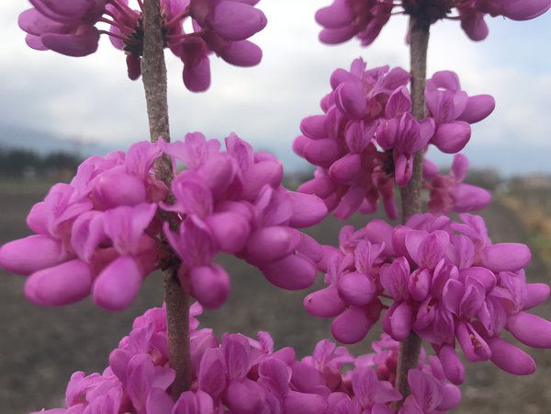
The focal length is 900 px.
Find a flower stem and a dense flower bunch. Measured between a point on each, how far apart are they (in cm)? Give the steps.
Flower stem: at (415, 181), depth: about 20.2 cm
Dense flower bunch: at (384, 138), depth: about 19.1 cm
Difference in the image plane: about 1.2 cm
Depth difference = 20.2 - 19.1 = 1.1 cm
Straight-line distance = sqrt(difference in the image plane^2 + depth difference^2) = sqrt(1.2^2 + 1.1^2) = 1.6 cm
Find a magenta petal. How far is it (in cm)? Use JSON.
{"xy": [60, 284], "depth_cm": 14.9}
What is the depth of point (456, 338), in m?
0.18
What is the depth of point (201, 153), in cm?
15.8
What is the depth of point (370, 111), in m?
0.20
